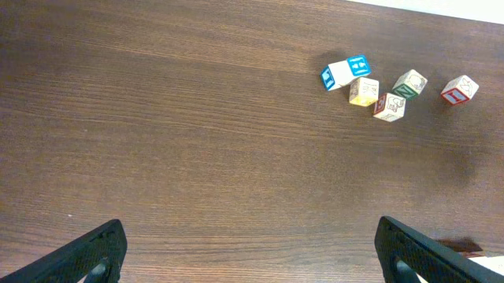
How long would the blue-and-white block at (342, 71) be if I held it up to a ruler (mm)? Just the number. 71
Width of the blue-and-white block at (342, 71) please. Give it in mm. Just the number. 34
